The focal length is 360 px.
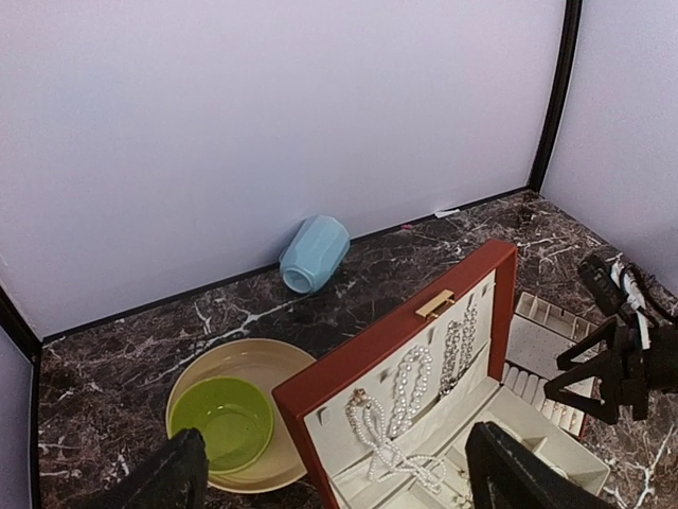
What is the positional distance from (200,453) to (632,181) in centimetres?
92.7

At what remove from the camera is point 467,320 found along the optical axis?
0.297 m

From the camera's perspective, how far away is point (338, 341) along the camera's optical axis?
483mm

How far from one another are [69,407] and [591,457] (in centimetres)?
63.9

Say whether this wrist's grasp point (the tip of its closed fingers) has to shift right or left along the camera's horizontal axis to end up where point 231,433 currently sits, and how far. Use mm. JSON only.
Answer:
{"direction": "left", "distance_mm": 112}

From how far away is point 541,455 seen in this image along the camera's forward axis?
33.2cm

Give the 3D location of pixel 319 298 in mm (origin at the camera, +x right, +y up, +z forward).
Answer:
(-16, -64, 547)

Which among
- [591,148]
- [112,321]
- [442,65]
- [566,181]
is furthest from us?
[566,181]

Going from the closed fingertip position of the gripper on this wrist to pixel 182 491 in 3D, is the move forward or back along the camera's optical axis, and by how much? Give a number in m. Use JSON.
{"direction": "back", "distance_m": 0.017}

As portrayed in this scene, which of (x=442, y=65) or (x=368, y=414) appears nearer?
(x=368, y=414)

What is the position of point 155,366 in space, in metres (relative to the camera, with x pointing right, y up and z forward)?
(-0.239, -0.151, 0.443)

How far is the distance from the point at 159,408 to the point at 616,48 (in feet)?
3.529

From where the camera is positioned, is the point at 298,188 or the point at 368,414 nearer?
the point at 368,414

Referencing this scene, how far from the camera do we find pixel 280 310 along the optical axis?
52.8cm

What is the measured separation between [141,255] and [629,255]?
102.3 centimetres

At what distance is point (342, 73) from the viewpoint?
48.6cm

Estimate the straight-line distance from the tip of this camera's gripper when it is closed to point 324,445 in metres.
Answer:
0.151

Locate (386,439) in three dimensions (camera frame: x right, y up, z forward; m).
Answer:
(0.044, -0.143, 0.256)

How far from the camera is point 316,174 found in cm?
56.7

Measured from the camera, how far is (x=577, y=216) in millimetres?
793

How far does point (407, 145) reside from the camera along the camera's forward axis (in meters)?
0.619

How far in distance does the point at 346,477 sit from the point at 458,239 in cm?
51.8

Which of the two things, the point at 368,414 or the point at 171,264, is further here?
the point at 171,264

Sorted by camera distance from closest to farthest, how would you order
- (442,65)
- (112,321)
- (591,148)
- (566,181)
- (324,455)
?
(324,455)
(112,321)
(442,65)
(591,148)
(566,181)

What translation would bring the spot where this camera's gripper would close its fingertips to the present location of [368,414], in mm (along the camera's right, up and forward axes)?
(24, -58, 148)

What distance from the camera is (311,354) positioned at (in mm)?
467

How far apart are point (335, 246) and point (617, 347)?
403 millimetres
